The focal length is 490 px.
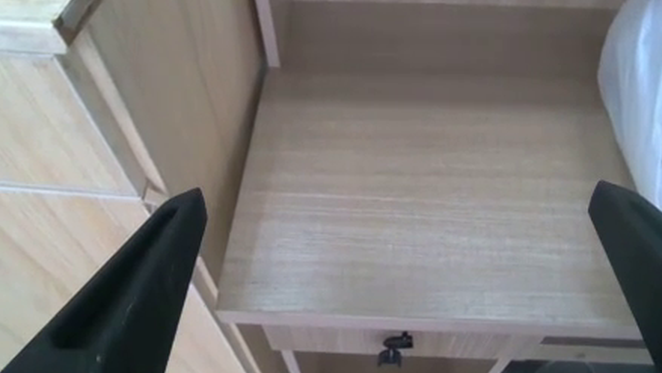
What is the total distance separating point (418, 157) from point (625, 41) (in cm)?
23.9

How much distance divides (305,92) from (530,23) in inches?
13.07

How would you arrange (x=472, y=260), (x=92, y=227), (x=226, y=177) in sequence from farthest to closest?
1. (x=226, y=177)
2. (x=472, y=260)
3. (x=92, y=227)

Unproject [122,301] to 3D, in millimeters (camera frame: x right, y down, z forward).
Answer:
(-38, 21, 91)

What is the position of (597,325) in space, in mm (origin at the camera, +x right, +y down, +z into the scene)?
(236, 123, 430)

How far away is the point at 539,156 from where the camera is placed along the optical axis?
549 millimetres

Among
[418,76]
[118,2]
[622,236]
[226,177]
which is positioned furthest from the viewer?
[418,76]

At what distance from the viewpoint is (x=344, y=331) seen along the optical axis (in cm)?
49.3

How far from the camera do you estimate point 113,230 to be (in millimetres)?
429

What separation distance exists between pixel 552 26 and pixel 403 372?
676 millimetres

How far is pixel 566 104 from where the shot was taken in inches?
23.53

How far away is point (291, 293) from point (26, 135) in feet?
0.779

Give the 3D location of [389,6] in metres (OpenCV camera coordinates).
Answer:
(0.082, -0.249, 0.720)

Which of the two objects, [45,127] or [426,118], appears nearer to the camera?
[45,127]

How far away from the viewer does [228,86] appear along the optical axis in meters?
0.532

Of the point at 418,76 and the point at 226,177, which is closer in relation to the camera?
the point at 226,177

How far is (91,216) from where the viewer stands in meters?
0.415

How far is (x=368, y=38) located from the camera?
26.71 inches

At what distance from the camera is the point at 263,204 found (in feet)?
1.682

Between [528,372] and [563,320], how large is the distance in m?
0.759

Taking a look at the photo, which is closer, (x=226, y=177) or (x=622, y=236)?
(x=622, y=236)

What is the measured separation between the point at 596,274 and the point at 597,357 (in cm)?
14.0

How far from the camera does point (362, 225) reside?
49.5 centimetres
